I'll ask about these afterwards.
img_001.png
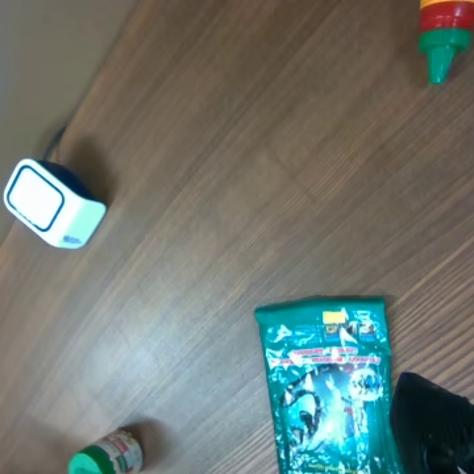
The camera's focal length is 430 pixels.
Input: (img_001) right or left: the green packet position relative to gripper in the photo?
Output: right
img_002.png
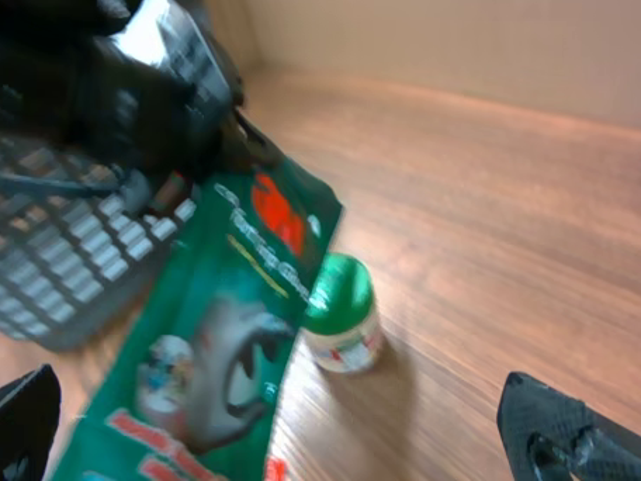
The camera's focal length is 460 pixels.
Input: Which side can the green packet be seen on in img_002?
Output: left
